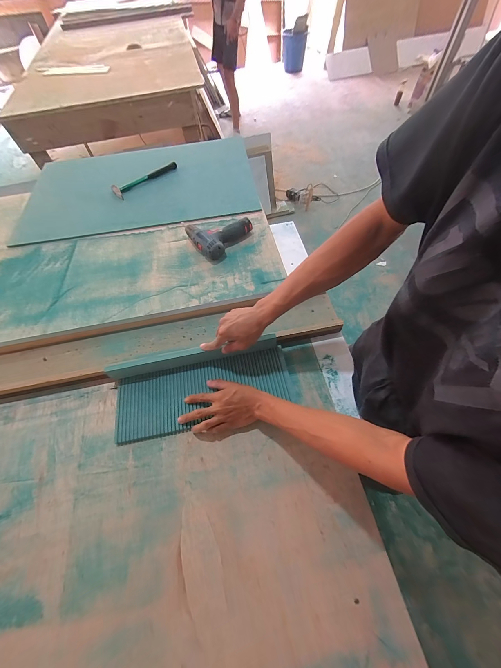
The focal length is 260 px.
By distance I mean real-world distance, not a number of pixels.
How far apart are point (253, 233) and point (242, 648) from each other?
938 mm

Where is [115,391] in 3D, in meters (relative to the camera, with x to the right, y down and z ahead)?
(-0.324, 0.138, 0.614)

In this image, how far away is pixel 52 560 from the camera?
0.460 metres

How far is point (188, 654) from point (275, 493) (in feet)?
0.843

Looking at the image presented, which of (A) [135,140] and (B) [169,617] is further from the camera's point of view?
(A) [135,140]

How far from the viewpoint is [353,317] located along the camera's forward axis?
1.618m

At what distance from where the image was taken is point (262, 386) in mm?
589

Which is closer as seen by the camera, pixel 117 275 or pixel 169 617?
pixel 169 617

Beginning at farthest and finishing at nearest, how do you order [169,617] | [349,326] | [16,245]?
[349,326]
[16,245]
[169,617]

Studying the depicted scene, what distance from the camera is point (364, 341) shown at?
58.2cm

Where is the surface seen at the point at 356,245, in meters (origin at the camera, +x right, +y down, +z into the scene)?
(0.171, -0.143, 0.413)

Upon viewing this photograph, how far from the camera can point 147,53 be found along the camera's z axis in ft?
5.841

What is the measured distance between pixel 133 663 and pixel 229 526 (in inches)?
8.58

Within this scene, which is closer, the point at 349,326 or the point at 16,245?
the point at 16,245

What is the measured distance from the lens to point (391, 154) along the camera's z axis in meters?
0.339

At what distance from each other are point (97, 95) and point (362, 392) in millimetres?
2172

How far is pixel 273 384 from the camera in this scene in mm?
593

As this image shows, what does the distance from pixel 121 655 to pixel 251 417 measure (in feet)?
1.317

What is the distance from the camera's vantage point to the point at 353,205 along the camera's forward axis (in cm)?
208.8

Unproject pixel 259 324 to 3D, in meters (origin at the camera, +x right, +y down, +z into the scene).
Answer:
(0.018, -0.019, 0.516)

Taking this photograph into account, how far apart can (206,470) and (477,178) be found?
0.586 m

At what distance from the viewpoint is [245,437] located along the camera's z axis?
1.799 ft

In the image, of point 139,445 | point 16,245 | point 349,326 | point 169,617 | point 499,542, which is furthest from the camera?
point 349,326
